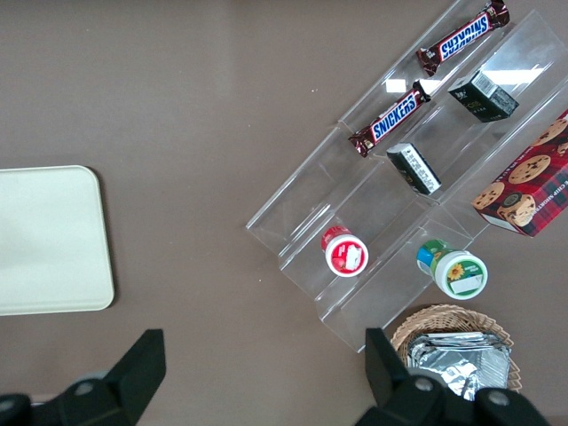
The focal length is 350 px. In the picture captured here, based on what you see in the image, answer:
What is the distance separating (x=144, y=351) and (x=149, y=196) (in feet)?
1.739

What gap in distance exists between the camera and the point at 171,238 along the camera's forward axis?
62.0cm

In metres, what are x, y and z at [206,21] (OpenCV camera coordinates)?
(-0.132, -0.300, 0.562)

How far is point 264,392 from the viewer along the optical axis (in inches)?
26.18

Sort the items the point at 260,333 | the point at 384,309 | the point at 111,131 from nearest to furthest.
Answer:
the point at 384,309, the point at 111,131, the point at 260,333

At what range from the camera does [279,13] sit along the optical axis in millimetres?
558

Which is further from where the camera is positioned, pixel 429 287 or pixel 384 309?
pixel 429 287

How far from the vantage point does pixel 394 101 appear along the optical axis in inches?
22.12

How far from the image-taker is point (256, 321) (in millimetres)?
641

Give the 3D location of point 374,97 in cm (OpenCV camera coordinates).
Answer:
(13.7, -18.4, 57.1)

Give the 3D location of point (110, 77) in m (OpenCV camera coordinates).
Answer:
(-0.292, -0.217, 0.579)

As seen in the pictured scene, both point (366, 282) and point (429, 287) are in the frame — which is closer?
point (366, 282)

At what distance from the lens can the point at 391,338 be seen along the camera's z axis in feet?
2.102

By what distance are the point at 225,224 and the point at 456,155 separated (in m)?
0.403

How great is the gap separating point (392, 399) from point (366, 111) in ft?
1.749

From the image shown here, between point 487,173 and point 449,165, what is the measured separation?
0.057 metres

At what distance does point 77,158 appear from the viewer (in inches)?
23.69

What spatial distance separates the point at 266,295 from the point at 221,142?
0.923 feet

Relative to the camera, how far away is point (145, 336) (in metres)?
0.129

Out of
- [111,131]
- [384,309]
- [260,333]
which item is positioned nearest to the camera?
[384,309]

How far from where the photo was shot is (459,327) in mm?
607

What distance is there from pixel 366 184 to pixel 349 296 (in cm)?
18.8

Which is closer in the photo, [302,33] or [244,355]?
[302,33]
